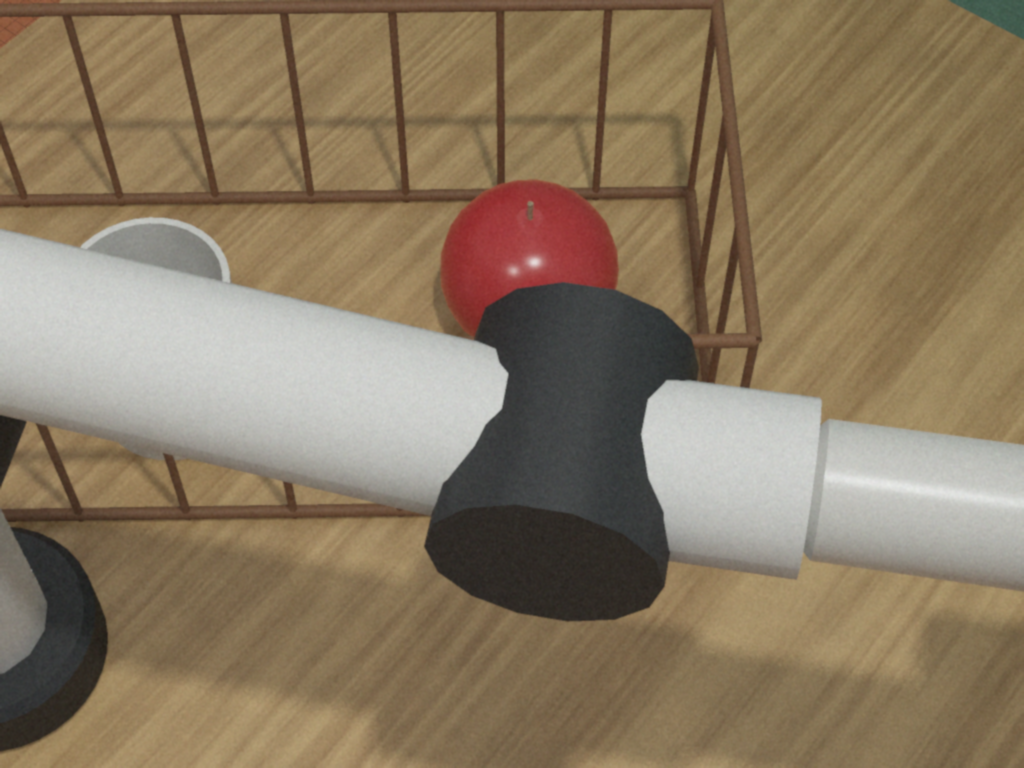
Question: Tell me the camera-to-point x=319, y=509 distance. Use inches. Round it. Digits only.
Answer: 30

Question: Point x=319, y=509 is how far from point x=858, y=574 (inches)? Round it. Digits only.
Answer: 9

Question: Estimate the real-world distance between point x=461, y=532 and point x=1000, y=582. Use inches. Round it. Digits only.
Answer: 6

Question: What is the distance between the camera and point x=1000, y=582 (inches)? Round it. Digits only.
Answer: 19

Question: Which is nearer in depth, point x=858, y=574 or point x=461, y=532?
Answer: point x=461, y=532

